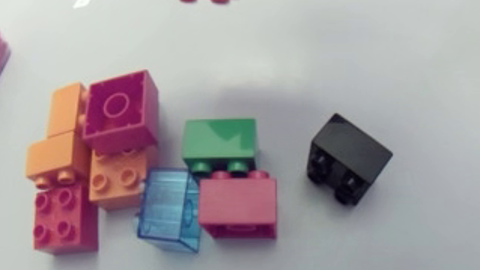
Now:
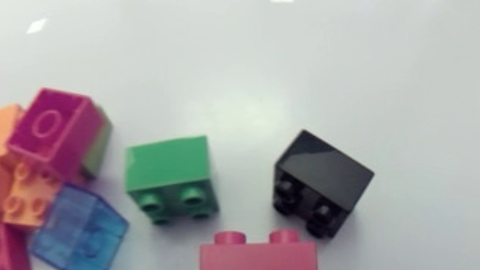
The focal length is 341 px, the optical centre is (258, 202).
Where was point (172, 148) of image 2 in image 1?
[226, 124]
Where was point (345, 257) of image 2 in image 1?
[365, 224]
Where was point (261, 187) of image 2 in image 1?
[296, 158]
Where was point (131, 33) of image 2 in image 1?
[178, 14]
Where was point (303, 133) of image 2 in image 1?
[335, 116]
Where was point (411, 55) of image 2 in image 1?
[434, 47]
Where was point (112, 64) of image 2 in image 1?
[161, 42]
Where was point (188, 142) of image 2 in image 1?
[239, 122]
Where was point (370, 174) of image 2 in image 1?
[390, 154]
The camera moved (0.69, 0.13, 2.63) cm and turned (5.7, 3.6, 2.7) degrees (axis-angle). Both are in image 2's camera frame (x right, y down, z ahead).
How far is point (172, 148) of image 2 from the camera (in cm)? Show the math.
Match in image 1: (226, 124)
Lens distortion: small
With the camera's turn undone = (226, 124) rotated by (-5.7, -3.6, -2.7) degrees = (202, 161)
Shift in x = 202 - 172 = 30 px
Pixels from centre = 202 - 258 = -56 px
Depth = (focal length · move right - pixels from centre · move ahead) / shift = (341 · 0.69 - (-56) · 2.63) / 30 = (235.29 - (-147.28)) / 30 = 382.57 / 30 = 12.8 cm
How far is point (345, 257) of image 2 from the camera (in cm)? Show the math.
Match in image 1: (365, 224)
Lens distortion: small
With the camera's turn undone = (365, 224) rotated by (-5.7, -3.6, -2.7) degrees = (345, 253)
Shift in y = 253 - 257 = -4 px, too small to triangulate
Estimated depth ≈ 13.7 cm
